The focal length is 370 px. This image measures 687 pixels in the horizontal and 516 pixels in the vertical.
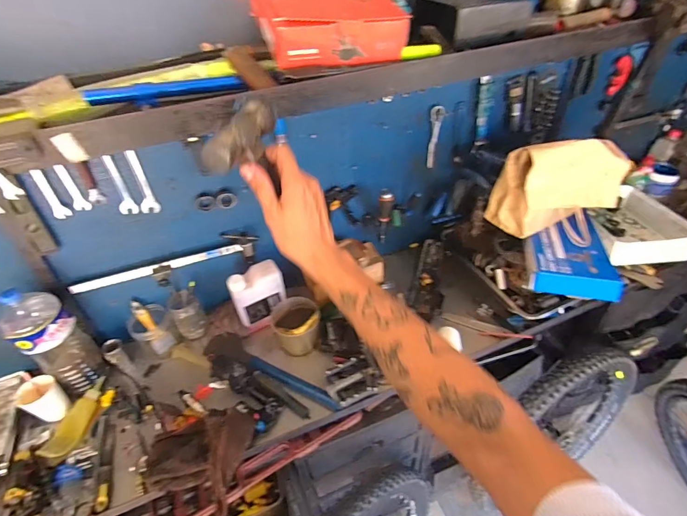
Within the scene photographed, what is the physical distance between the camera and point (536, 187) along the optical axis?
0.827 m

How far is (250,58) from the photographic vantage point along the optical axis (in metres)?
0.604

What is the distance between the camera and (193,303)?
3.093ft

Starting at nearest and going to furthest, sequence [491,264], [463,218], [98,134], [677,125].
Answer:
[98,134] < [491,264] < [463,218] < [677,125]

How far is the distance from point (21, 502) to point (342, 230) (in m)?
0.872

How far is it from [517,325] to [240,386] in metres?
0.713

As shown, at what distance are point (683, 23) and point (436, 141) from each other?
1.689ft

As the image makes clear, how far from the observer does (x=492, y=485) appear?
1.037 feet

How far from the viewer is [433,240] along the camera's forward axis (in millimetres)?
1170

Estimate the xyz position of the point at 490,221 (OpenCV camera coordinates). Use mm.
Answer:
(386, -96, 976)

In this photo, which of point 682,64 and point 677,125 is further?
point 677,125

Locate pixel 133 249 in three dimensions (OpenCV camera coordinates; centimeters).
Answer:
(-48.4, -1.9, 85.8)

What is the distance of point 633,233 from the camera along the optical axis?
116.1cm

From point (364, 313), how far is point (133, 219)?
655 mm

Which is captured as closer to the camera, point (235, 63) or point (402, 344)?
point (402, 344)

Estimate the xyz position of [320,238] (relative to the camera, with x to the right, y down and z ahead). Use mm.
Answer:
(-26, -23, 421)

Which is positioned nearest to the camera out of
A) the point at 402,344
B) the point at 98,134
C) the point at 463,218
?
the point at 402,344

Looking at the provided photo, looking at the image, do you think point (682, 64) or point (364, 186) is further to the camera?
point (682, 64)

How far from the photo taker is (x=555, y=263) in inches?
33.53

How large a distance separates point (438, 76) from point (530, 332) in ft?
2.279

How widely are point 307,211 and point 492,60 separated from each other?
0.528m

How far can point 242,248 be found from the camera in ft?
3.016

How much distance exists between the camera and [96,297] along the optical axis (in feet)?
2.929
